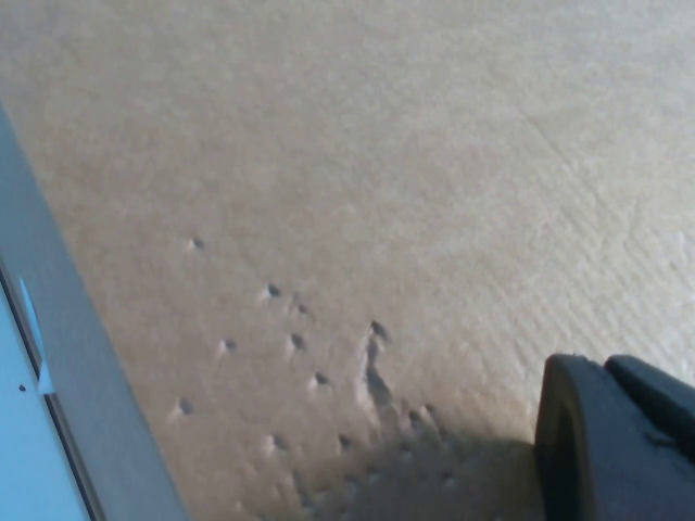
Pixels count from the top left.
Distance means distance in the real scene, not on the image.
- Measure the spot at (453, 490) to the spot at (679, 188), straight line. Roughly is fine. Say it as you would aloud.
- Four inches
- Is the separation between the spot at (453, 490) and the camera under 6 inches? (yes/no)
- Yes
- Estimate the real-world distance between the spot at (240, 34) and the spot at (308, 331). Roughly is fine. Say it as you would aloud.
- Three inches
